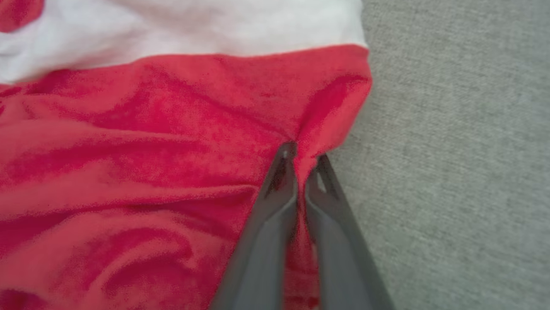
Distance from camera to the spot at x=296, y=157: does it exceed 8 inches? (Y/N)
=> N
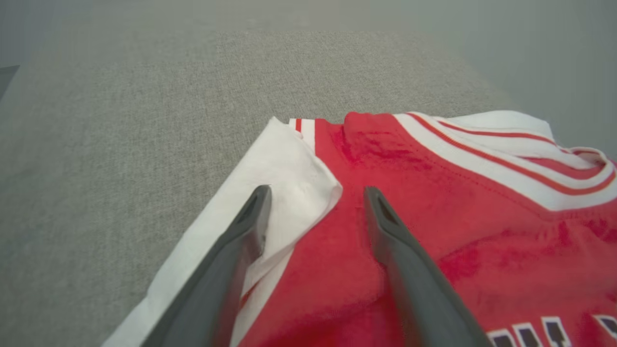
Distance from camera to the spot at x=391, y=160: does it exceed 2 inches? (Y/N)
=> Y
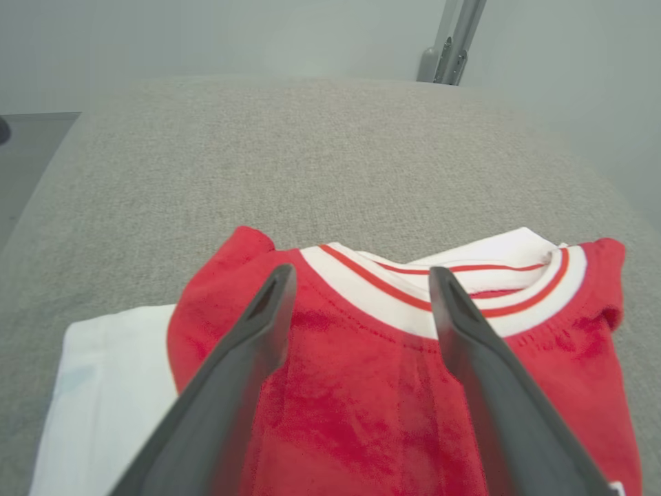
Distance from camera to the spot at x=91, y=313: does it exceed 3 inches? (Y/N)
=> Y
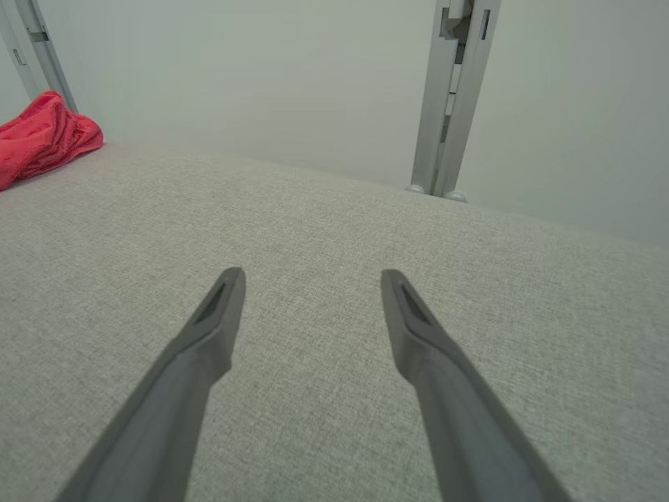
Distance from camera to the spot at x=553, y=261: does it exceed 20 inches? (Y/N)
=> N
